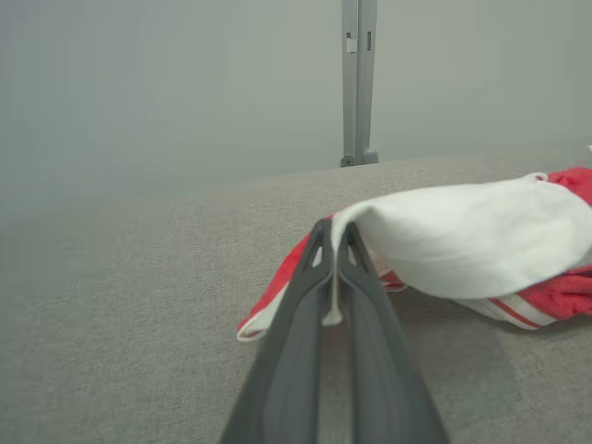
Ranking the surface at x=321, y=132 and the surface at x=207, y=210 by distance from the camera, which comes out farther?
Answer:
the surface at x=321, y=132
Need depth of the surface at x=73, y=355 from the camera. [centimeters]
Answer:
approx. 20.8 cm
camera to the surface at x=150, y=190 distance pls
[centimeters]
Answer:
approx. 71.1 cm
